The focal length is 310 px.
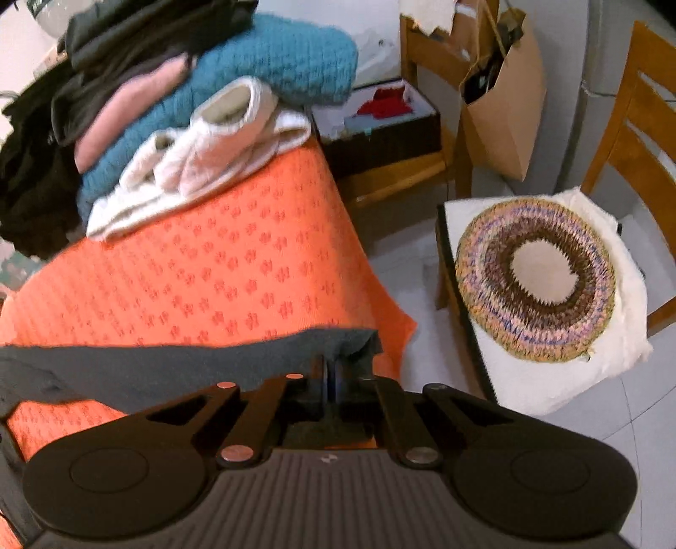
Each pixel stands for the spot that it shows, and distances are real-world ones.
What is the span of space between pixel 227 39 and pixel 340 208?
0.229 metres

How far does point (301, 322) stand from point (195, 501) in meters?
0.176

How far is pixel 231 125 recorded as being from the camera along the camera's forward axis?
239mm

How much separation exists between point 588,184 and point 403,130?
1.535 ft

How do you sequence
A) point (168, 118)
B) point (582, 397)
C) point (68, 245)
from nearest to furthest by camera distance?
point (168, 118)
point (68, 245)
point (582, 397)

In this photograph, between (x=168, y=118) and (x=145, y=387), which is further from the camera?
(x=168, y=118)

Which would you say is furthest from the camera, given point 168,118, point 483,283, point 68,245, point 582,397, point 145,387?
point 582,397

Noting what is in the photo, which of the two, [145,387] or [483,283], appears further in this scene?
[483,283]

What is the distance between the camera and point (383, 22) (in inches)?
28.06

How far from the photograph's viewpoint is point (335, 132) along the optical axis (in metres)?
0.701

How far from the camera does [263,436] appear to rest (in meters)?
0.063

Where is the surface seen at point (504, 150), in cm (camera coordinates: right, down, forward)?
(36.0, -28.0, 53.0)

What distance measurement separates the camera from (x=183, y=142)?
0.828 feet

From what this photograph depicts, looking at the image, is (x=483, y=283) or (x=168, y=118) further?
(x=483, y=283)

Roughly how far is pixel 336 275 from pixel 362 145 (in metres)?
0.568

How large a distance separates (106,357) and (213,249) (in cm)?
14.8

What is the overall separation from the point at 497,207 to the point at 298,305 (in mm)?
566

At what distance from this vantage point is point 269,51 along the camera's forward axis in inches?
9.20

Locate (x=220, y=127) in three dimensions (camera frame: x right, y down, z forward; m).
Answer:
(-0.094, -0.139, 0.238)

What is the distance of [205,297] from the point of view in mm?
243

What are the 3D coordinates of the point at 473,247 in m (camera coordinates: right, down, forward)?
(0.285, -0.080, 0.573)

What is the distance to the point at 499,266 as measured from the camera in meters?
0.538

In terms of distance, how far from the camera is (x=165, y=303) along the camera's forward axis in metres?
0.251
